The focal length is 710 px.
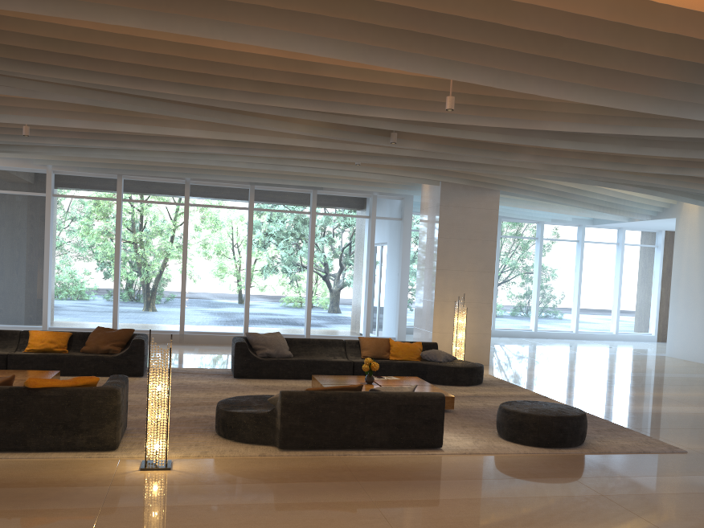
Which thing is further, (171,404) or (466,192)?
(466,192)

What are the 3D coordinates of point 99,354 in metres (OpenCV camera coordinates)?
(-3.77, 1.36, 10.63)

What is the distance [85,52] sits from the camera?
6.90 meters

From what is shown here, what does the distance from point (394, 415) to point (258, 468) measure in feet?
4.91

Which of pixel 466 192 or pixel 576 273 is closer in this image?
pixel 466 192

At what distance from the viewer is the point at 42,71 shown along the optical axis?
23.1ft

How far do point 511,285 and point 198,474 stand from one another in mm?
16663

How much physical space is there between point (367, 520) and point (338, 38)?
3668mm

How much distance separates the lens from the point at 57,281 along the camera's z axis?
15.1 metres

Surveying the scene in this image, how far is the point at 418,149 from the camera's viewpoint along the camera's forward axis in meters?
10.1

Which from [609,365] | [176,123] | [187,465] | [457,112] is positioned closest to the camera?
[187,465]

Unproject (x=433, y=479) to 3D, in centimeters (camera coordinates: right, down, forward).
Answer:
(71, 188, 611)

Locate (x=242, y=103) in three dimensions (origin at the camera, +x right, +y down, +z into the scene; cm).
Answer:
(-122, -179, 811)

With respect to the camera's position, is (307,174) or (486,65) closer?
(486,65)

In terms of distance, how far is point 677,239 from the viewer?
1780cm

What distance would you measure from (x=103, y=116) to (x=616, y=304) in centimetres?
1713

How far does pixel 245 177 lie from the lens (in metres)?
15.1

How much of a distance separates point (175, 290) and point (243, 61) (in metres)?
9.18

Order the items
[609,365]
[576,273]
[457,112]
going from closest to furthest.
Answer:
[457,112] < [609,365] < [576,273]

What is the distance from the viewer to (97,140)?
11306 mm

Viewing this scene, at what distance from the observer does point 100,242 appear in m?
15.2

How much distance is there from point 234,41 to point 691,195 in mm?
11858

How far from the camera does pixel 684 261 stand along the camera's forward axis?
1750 centimetres
